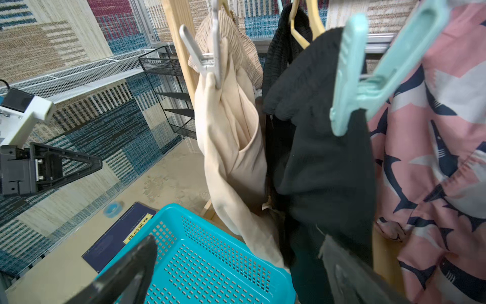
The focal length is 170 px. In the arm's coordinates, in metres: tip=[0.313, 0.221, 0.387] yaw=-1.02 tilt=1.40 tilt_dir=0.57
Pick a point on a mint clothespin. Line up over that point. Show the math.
Mint clothespin: pixel (348, 79)
Spot straight below the gripper: below the image
Error right in the image ≈ 0.055 m
Error up in the image ≈ 0.031 m
Image right, in the arm's axes = (cos(yaw), sin(yaw)) = (cos(-1.02), sin(-1.02)) = (0.523, -0.852)
Image up, in the arm's axes = (-sin(yaw), cos(yaw)) = (0.852, 0.523)
Move = error right * image right + error up * image up = 0.055 * (0.523, -0.852) + 0.031 * (0.852, 0.523) = (0.055, -0.031) m
Goal = tip + move = (0.313, 0.221) + (0.055, -0.031) = (0.368, 0.190) m
Distance to move = sqrt(0.055^2 + (-0.031)^2) = 0.063 m
Lined up before moving (within 0.02 m)? 0.063 >= 0.02, so no
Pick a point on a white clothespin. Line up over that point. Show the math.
White clothespin: pixel (207, 61)
Spot straight below the gripper: below the image
Error right in the image ≈ -0.024 m
Error up in the image ≈ 0.127 m
Image right, in the arm's axes = (cos(yaw), sin(yaw)) = (cos(-1.02), sin(-1.02)) = (0.523, -0.852)
Image up, in the arm's axes = (-sin(yaw), cos(yaw)) = (0.852, 0.523)
Move = error right * image right + error up * image up = -0.024 * (0.523, -0.852) + 0.127 * (0.852, 0.523) = (0.096, 0.087) m
Goal = tip + move = (0.313, 0.221) + (0.096, 0.087) = (0.409, 0.308) m
Distance to move = sqrt(0.096^2 + 0.087^2) = 0.130 m
Lined up before moving (within 0.02 m)? 0.130 >= 0.02, so no
